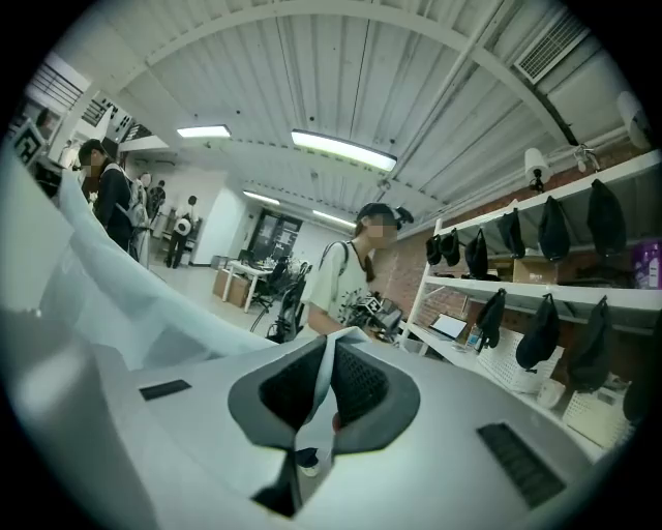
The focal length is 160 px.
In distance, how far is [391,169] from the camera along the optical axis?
4.939 feet

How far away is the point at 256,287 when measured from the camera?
2823 millimetres

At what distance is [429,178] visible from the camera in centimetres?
183.4

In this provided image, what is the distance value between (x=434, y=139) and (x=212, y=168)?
202.74 inches

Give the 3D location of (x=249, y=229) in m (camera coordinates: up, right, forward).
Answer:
(1.031, -2.627, 4.655)

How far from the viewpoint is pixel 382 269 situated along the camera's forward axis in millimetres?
4211

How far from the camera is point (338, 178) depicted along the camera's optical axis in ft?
8.904

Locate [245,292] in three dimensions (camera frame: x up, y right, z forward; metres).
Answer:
(-0.555, -1.523, 2.551)

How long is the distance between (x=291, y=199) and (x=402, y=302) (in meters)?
3.802

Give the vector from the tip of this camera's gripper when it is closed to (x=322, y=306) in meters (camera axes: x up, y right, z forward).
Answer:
(-0.111, -0.026, 0.441)

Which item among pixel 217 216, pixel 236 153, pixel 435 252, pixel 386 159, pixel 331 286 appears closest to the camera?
pixel 331 286

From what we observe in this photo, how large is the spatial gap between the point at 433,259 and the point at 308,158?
2443 mm

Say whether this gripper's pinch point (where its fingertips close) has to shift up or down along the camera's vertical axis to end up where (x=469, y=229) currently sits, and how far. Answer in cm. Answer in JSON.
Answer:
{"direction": "up", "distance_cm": 27.5}

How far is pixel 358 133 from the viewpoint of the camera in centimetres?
155.2

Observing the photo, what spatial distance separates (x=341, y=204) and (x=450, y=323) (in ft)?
11.343

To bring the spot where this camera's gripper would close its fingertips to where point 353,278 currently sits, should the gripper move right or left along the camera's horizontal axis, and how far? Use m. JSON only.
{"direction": "right", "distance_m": 0.099}

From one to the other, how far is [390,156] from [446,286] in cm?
133.0

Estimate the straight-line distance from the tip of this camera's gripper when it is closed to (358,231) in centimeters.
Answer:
71.7

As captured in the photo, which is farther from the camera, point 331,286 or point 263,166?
point 263,166

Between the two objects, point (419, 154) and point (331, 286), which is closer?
point (331, 286)

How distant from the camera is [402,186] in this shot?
224.1 cm

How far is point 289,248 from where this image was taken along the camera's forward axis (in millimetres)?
4435

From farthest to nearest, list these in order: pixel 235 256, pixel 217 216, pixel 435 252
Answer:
pixel 235 256, pixel 217 216, pixel 435 252

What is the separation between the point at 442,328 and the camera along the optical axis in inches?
42.12

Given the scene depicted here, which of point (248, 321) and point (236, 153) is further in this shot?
point (236, 153)

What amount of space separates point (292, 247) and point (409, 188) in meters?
3.330

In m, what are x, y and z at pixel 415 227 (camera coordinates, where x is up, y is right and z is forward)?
(0.673, 1.661, 2.837)
